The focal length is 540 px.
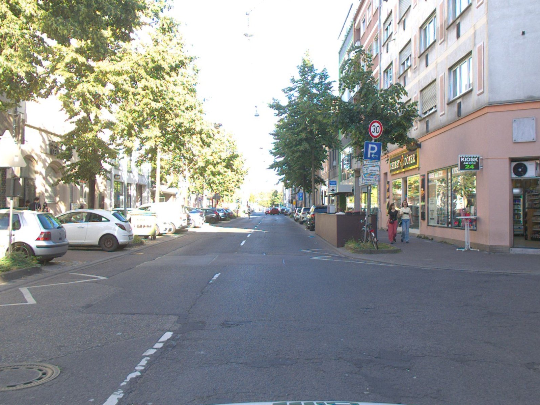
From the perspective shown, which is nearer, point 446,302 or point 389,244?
point 446,302

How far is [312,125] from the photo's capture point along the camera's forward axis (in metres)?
47.5

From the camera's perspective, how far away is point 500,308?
341 inches

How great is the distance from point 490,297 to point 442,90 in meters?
14.3

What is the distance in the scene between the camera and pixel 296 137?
4485 centimetres

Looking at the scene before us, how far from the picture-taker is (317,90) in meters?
46.7

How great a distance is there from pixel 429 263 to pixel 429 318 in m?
8.17

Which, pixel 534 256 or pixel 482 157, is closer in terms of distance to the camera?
pixel 534 256

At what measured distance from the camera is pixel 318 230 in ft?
104

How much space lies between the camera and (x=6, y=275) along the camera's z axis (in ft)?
39.5

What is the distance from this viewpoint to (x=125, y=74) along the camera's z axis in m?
20.4

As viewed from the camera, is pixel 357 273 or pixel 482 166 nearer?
pixel 357 273

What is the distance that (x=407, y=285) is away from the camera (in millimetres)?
11190

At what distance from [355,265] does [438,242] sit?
346 inches

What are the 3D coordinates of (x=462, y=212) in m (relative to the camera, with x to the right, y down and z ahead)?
(7.10, 0.36, 19.91)

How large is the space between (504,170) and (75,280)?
42.6ft

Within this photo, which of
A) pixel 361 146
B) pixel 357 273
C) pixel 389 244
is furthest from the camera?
pixel 389 244

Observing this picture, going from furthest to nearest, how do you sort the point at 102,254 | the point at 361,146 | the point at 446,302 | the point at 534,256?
the point at 361,146, the point at 102,254, the point at 534,256, the point at 446,302

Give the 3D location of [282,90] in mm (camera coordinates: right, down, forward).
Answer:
(1096, -9073, 46451)

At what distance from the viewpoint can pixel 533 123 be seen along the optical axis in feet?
54.3

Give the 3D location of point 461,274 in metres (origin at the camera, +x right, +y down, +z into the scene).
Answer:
(4.71, 1.68, 13.25)

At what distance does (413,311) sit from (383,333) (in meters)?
1.77

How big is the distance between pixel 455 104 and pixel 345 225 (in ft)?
20.1
